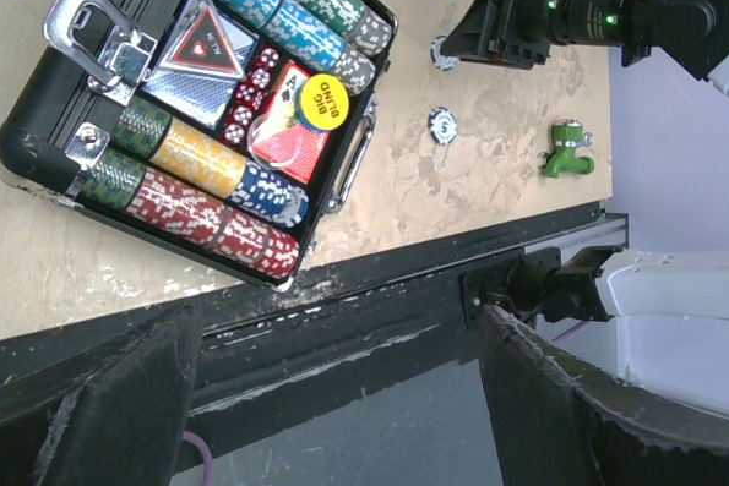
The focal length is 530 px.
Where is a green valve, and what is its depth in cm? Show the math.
Pixel: (571, 138)
Opposite edges: (564, 122), (570, 172)
Size in the image = √((570 − 564)² + (172 − 122)²) = 50 px
Physical size ≈ 7.1 cm
Distance = focal length × physical size / size in the image = 530 × 7.1 / 50 = 75.3 cm
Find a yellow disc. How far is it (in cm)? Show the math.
Pixel: (322, 102)
Opposite edges: (322, 74), (322, 131)
Size in the image = 131 − 74 = 57 px
Physical size ≈ 5.2 cm
Distance = focal length × physical size / size in the image = 530 × 5.2 / 57 = 48.4 cm
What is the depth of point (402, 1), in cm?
57.4
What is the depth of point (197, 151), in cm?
40.6
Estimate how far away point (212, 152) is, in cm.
41.3
